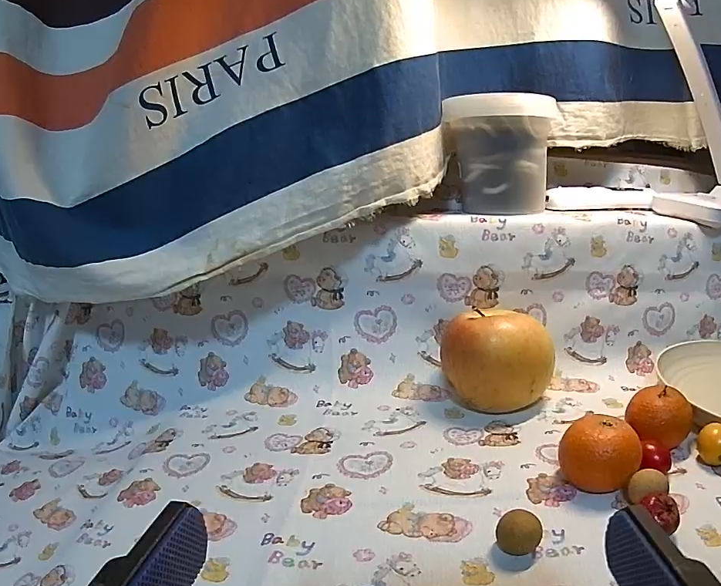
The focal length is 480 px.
nearer the camera, the spot at (x=218, y=331) or the spot at (x=234, y=1): spot at (x=234, y=1)
estimated depth of the spot at (x=543, y=314) (millimeters): 395
depth offset the spot at (x=163, y=375) relative to the spot at (x=137, y=159) (millimeters): 76
distance between the spot at (x=543, y=314) and the spot at (x=218, y=331) (millimeters): 291
viewer distance to the spot at (x=132, y=492) (millimeters): 276
distance from camera to the spot at (x=267, y=70) (millimeters): 345
